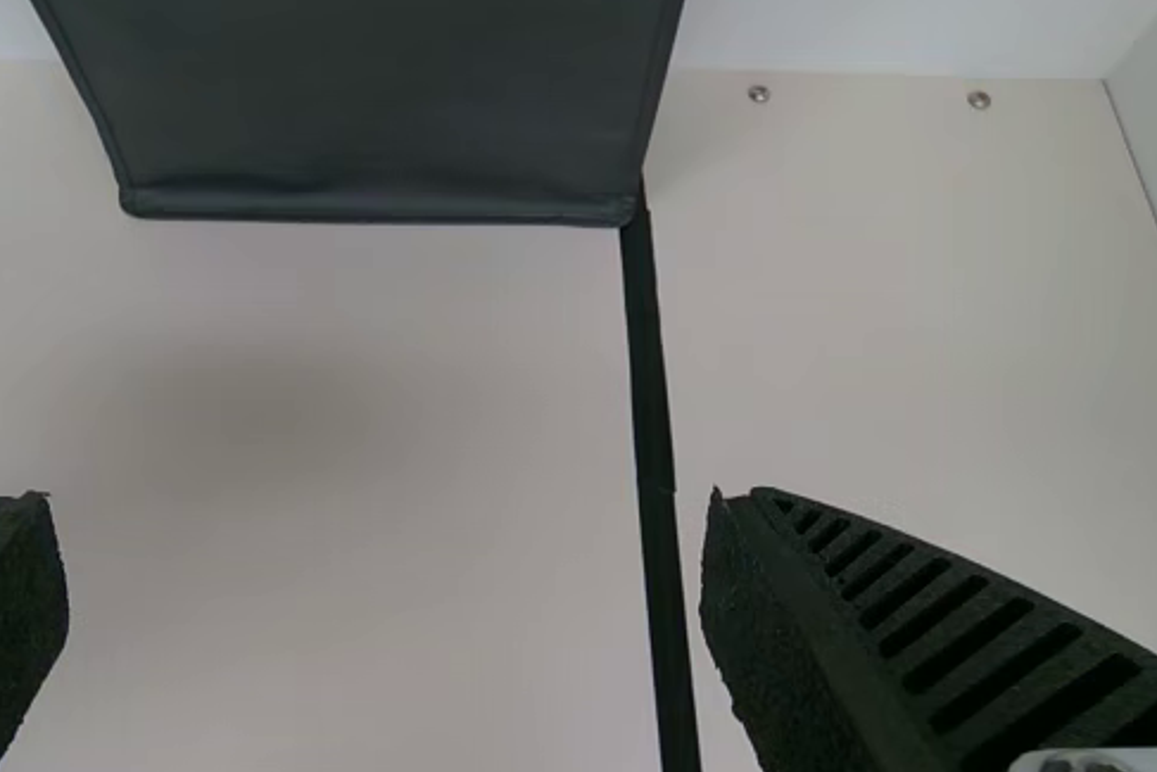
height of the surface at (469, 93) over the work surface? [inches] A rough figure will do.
4 inches
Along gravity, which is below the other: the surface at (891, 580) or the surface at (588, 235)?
the surface at (588, 235)
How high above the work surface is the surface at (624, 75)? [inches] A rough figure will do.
4 inches
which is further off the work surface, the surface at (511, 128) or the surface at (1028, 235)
the surface at (511, 128)
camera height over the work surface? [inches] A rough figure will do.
17 inches
